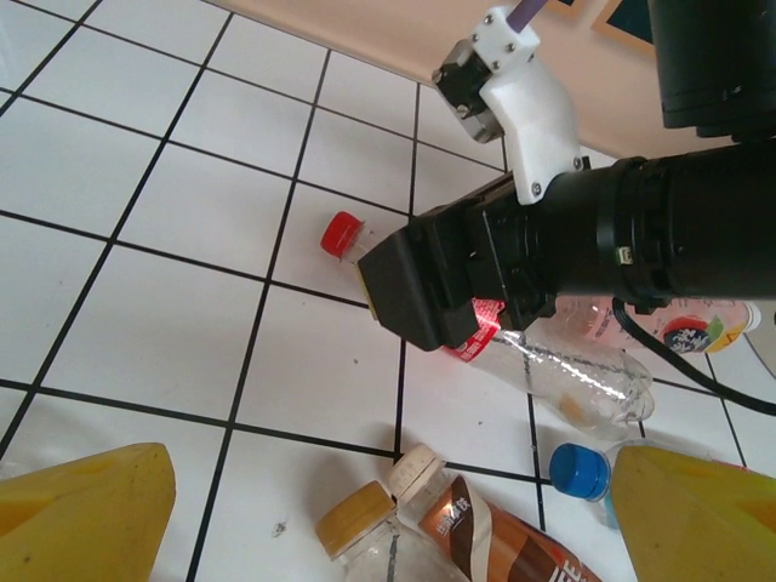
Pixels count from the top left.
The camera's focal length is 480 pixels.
if the hand moves 20 inches straight ahead, does it still fall short of the pink bottle at (694,324) nope
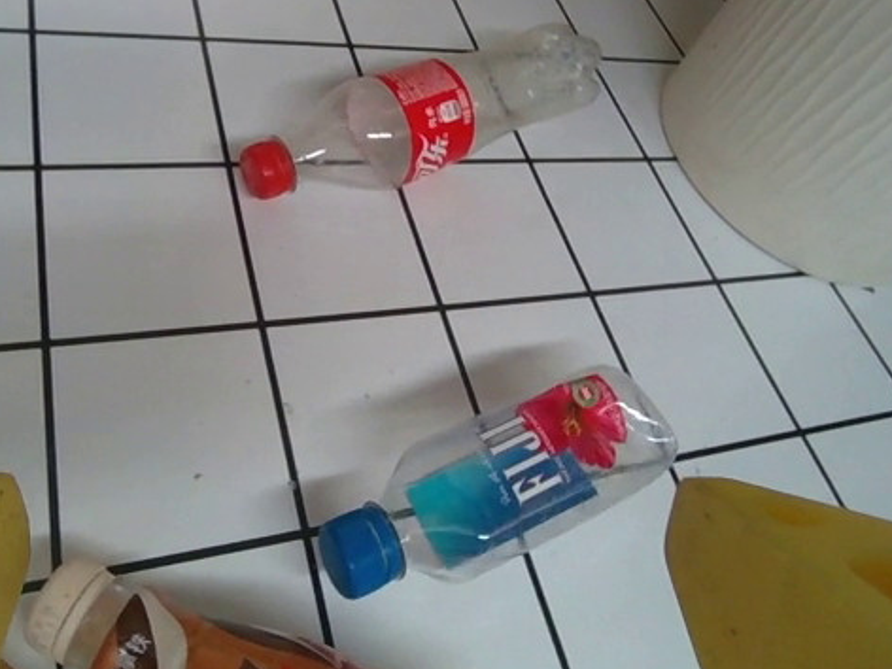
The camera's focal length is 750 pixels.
if the hand moves 30 inches straight ahead, does it still fall short of the red label at (435,95) nope
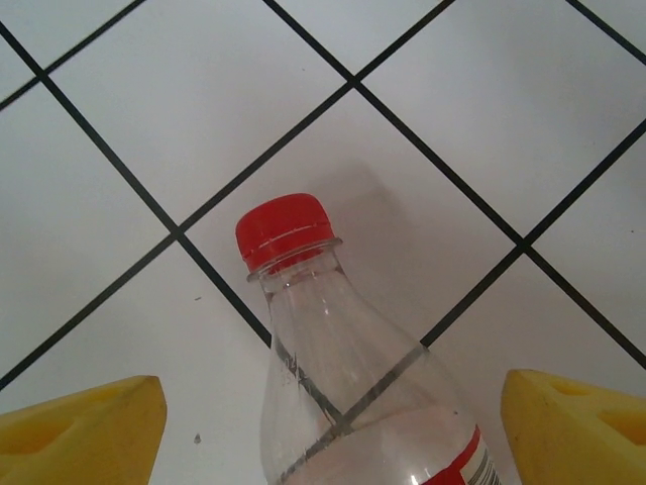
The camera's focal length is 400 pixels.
if the hand moves 2.3 inches straight ahead, does it still fall short of the red cap at (288,222) nope
